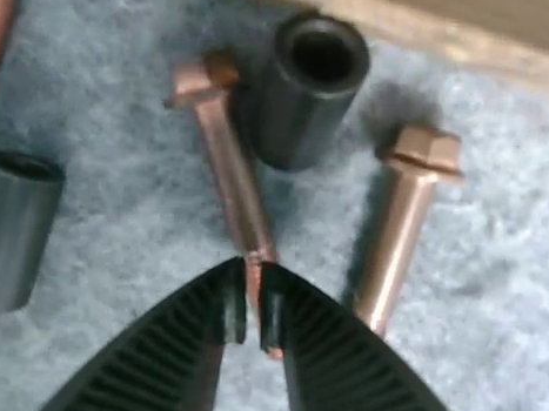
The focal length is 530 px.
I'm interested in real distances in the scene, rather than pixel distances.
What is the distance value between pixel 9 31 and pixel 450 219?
112 mm

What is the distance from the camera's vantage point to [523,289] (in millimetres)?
130

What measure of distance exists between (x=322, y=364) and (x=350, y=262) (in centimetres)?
3.9

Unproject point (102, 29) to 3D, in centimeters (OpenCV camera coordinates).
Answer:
(-3.9, -4.0, 12.2)

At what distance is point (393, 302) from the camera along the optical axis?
0.13 m

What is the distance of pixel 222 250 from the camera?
13.3 centimetres

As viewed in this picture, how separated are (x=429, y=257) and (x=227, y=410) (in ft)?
0.22

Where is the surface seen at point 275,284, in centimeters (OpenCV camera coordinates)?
(0.0, 1.7, 11.5)

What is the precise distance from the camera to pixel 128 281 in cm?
13.6

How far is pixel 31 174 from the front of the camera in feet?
0.40

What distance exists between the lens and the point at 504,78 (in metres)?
0.12

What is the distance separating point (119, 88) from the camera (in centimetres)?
12.5

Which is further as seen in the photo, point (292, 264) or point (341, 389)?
point (292, 264)

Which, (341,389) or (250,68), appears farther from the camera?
(250,68)

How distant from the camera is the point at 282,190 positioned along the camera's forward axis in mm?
128

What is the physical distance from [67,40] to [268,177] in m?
0.06

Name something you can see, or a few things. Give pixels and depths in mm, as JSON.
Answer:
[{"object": "bolt", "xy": [231, 169], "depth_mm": 119}, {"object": "sleeve", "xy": [307, 88], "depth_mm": 90}]

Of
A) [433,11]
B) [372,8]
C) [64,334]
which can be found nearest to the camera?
[372,8]
